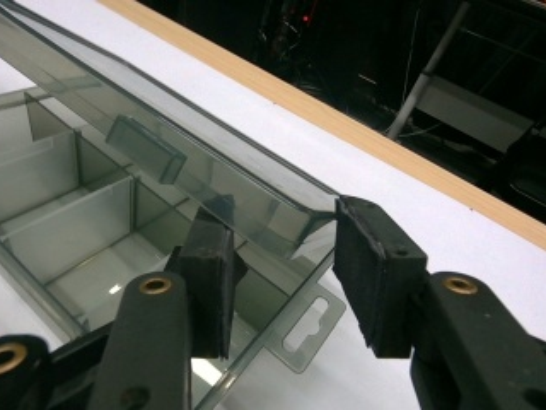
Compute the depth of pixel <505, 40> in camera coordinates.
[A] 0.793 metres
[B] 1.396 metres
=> [B]
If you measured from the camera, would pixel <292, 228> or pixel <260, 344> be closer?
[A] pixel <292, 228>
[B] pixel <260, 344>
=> [A]
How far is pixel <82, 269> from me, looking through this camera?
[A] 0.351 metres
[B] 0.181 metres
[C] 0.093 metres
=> [B]
